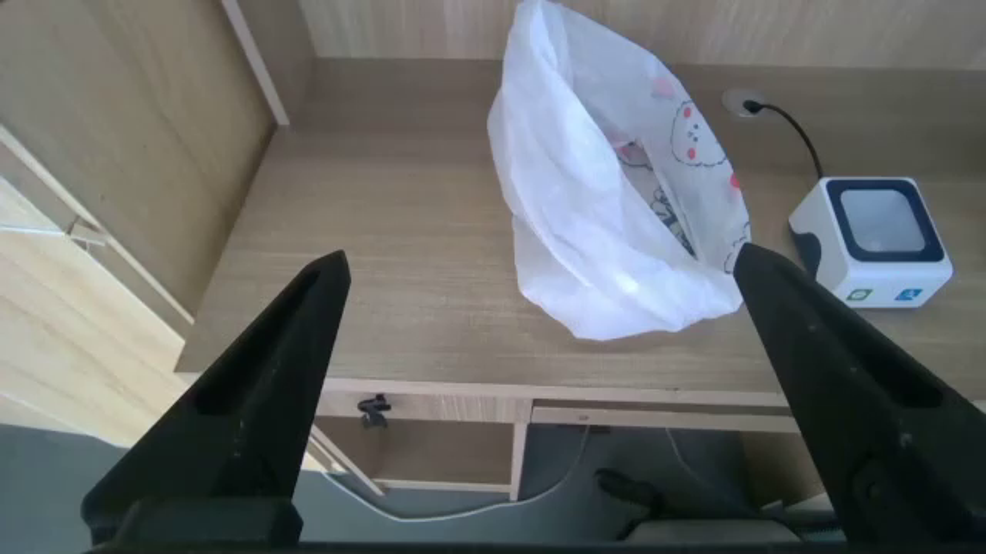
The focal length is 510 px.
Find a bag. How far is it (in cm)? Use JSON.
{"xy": [613, 170], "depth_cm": 43.6}
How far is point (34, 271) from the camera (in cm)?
44.9
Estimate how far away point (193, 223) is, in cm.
51.3
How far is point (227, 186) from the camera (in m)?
0.56
